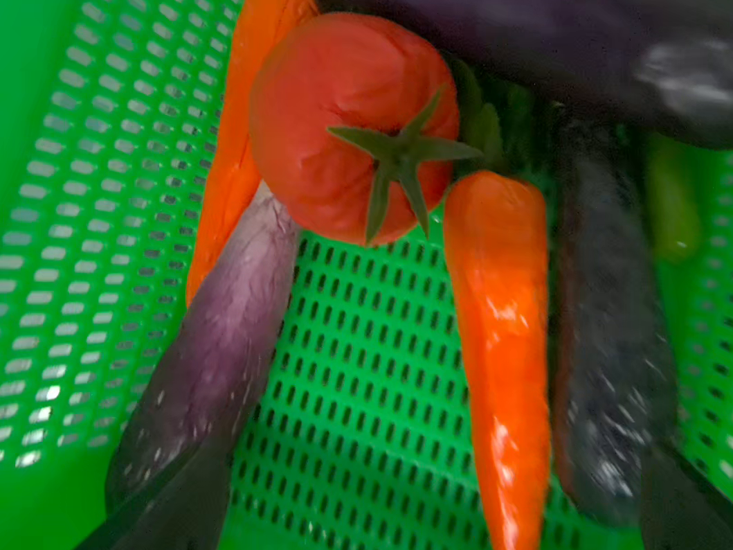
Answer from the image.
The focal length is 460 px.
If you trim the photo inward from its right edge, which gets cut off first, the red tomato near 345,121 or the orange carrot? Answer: The orange carrot
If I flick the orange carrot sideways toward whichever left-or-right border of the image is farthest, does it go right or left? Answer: Left
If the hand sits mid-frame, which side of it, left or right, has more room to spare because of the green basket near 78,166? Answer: Right
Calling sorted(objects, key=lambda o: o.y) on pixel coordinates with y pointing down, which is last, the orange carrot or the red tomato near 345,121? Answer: The orange carrot
